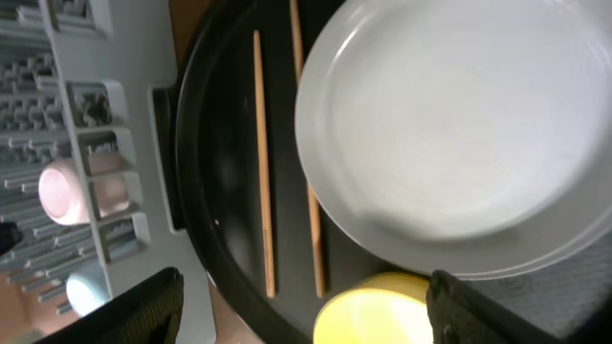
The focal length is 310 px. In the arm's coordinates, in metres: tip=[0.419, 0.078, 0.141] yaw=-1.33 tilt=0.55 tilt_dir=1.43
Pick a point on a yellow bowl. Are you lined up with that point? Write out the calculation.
Yellow bowl: at (375, 314)
Where the gripper would land: (404, 181)
Offset right in the image ≈ -0.013 m
Offset up in the image ≈ -0.112 m
Image right, in the arm's axes = (cos(yaw), sin(yaw)) = (cos(-1.33), sin(-1.33)) = (0.238, -0.971)
Image up, in the arm's axes = (-sin(yaw), cos(yaw)) = (0.971, 0.238)
Move = offset right * image right + offset up * image up = -0.013 * (0.238, -0.971) + (-0.112) * (0.971, 0.238) = (-0.112, -0.014) m
New position = tip + move = (0.419, 0.078) + (-0.112, -0.014) = (0.307, 0.064) m
Length of the move = sqrt((-0.112)^2 + (-0.014)^2) = 0.113 m
Lined up (within 0.02 m)? 0.113 >= 0.02, so no
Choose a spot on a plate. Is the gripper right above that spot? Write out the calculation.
Plate: at (453, 109)
Where the gripper would land: (404, 181)
Offset right in the image ≈ 0.026 m
Offset up in the image ≈ 0.049 m
Image right, in the arm's axes = (cos(yaw), sin(yaw)) = (cos(-1.33), sin(-1.33)) = (0.238, -0.971)
Image up, in the arm's axes = (-sin(yaw), cos(yaw)) = (0.971, 0.238)
Move = offset right * image right + offset up * image up = 0.026 * (0.238, -0.971) + 0.049 * (0.971, 0.238) = (0.054, -0.014) m
New position = tip + move = (0.419, 0.078) + (0.054, -0.014) = (0.473, 0.064) m
Length of the move = sqrt(0.054^2 + (-0.014)^2) = 0.056 m
Lined up (within 0.02 m)? 0.056 >= 0.02, so no
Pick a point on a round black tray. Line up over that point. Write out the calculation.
Round black tray: at (215, 134)
Where the gripper would land: (404, 181)
Offset right in the image ≈ -0.178 m
Offset up in the image ≈ 0.021 m
Image right, in the arm's axes = (cos(yaw), sin(yaw)) = (cos(-1.33), sin(-1.33)) = (0.238, -0.971)
Image up, in the arm's axes = (-sin(yaw), cos(yaw)) = (0.971, 0.238)
Move = offset right * image right + offset up * image up = -0.178 * (0.238, -0.971) + 0.021 * (0.971, 0.238) = (-0.022, 0.178) m
New position = tip + move = (0.419, 0.078) + (-0.022, 0.178) = (0.397, 0.256) m
Length of the move = sqrt((-0.022)^2 + 0.178^2) = 0.179 m
Lined up before moving (within 0.02 m)? 0.179 >= 0.02, so no
